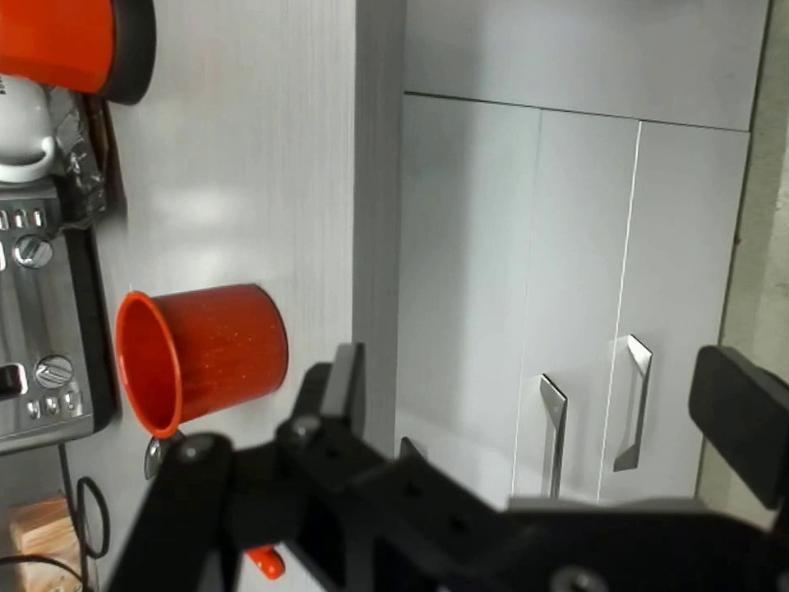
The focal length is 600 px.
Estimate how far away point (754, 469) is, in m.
0.134
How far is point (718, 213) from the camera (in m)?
0.933
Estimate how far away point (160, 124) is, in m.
0.476
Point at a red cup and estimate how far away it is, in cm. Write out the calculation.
Position in the image: (231, 349)
Edge pixels: (119, 378), (277, 309)
Size in pixels = sqrt((277 - 119)^2 + (378 - 309)^2) = 172 px
Real size ≈ 11.1 cm
Distance from the camera = focal length * real size / size in pixels = 600 * 11.1 / 172 = 38.7 cm
